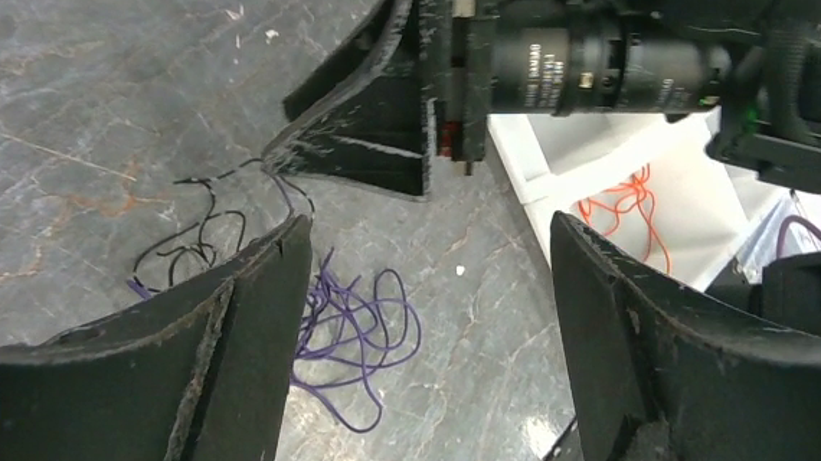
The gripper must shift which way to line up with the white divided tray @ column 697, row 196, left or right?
right
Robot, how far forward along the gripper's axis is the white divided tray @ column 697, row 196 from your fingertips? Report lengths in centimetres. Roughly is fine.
21
